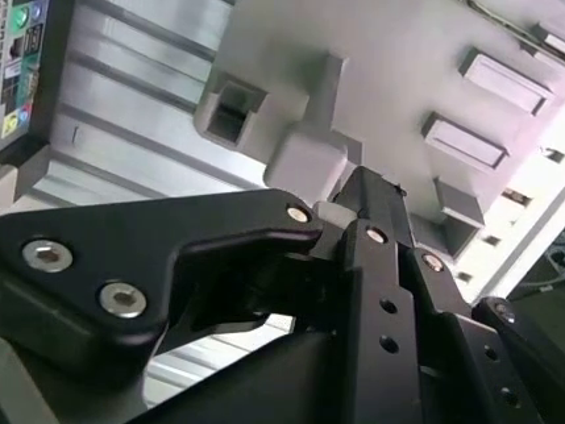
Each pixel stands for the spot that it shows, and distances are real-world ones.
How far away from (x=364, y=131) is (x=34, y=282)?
11.79 inches

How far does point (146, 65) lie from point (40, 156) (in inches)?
3.78

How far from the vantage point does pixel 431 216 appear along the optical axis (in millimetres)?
379

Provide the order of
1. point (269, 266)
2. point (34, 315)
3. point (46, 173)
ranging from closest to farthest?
point (34, 315), point (269, 266), point (46, 173)

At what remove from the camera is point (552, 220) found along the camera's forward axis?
0.375 m

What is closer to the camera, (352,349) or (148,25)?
(352,349)

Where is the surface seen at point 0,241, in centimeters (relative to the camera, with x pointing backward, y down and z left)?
(-7.6, 0.4, 3.9)

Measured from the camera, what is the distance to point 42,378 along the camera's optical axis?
0.239ft

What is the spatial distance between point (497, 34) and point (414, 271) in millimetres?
245

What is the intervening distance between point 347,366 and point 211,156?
0.321m

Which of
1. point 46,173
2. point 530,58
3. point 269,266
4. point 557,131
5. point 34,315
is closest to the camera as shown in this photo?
point 34,315

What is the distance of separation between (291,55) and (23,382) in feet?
0.953

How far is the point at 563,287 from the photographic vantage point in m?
1.358

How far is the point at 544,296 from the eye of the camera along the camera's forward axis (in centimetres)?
138.1

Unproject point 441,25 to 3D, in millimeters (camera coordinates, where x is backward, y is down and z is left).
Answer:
(-311, -113, -97)

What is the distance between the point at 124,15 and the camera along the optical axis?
1.123ft

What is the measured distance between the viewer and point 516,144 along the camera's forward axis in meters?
0.340

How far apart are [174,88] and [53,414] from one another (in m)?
0.317

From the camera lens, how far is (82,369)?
72 millimetres

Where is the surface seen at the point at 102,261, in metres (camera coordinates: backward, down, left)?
(-0.080, 0.007, 0.027)

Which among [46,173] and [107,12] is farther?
[46,173]

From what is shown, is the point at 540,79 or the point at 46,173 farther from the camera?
the point at 46,173

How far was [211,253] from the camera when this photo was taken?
0.318 ft
